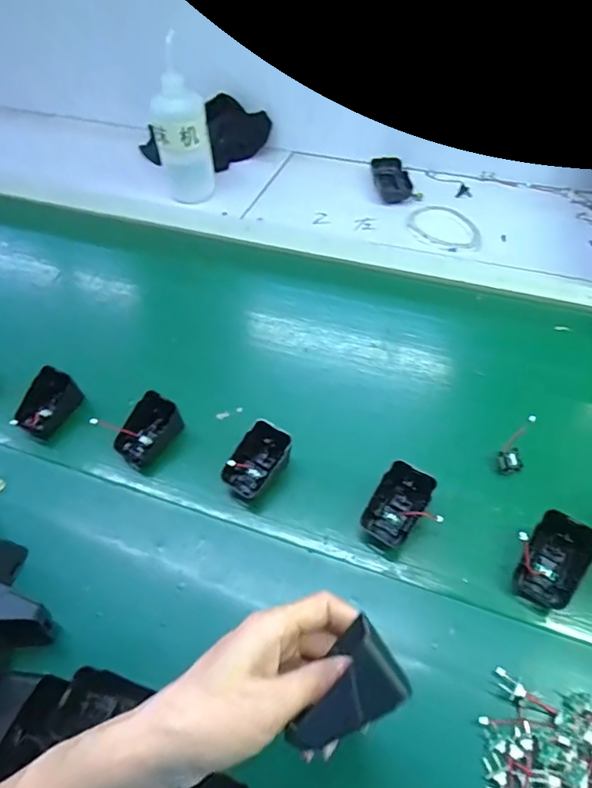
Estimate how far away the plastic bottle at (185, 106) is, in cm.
74.5
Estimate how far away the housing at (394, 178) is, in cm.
81.1
